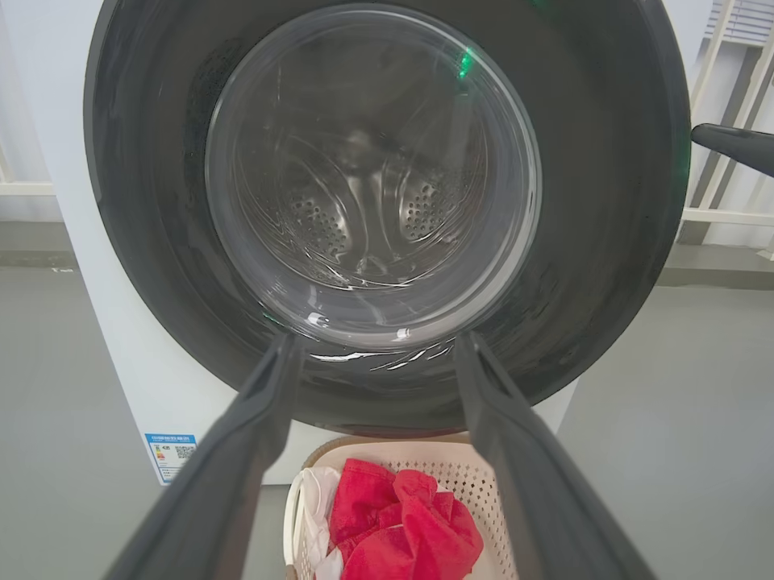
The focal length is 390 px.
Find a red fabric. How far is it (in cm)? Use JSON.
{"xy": [404, 530], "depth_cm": 43.3}
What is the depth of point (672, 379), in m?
0.893
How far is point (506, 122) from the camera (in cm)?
37.7
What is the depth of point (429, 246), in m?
0.464
